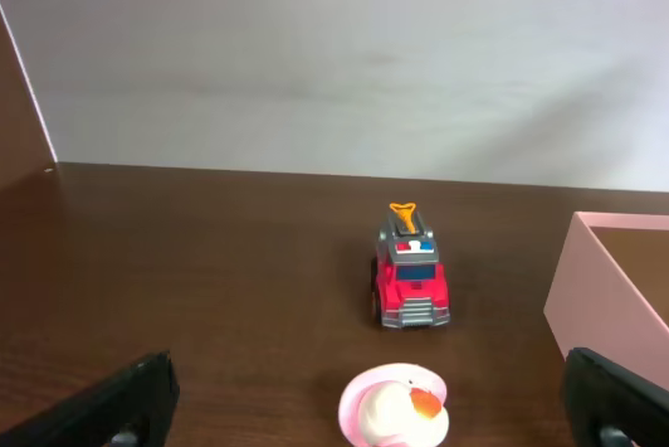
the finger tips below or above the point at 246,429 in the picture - above
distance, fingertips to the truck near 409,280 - 9.5 inches
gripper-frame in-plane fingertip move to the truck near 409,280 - right 1.2 inches, down 4.5 inches
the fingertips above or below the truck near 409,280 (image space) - below
